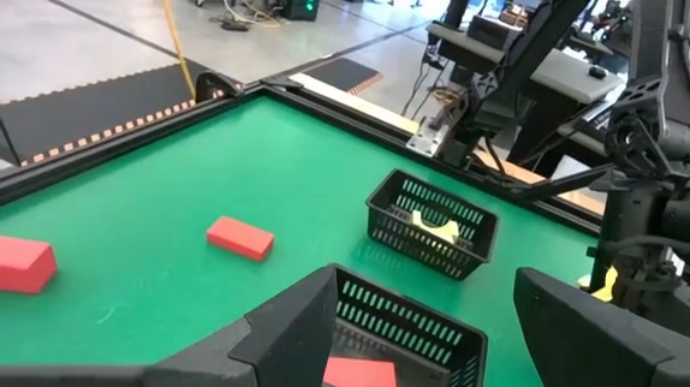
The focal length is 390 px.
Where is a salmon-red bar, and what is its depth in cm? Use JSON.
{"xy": [28, 259], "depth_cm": 30.4}
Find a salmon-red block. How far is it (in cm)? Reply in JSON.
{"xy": [362, 377], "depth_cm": 32.7}
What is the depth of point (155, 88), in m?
2.481
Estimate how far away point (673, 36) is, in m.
0.351
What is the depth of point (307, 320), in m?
0.082
